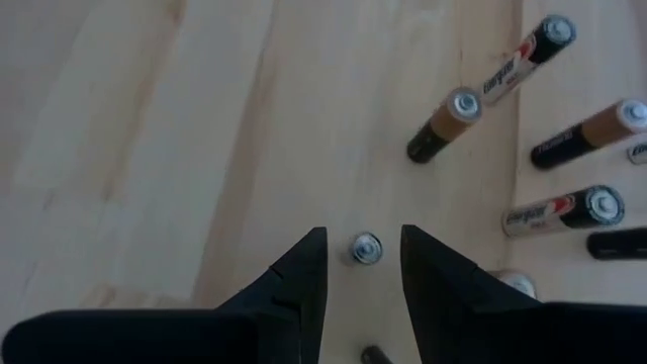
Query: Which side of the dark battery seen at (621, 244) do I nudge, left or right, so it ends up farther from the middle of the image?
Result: Left.
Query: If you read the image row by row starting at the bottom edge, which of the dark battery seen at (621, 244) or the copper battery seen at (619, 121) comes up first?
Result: The dark battery.
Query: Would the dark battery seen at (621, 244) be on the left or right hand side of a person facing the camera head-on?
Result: Left.
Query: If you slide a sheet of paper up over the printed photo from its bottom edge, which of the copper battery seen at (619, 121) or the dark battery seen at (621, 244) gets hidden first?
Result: The dark battery.
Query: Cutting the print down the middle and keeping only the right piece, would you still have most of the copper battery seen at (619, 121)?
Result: Yes.
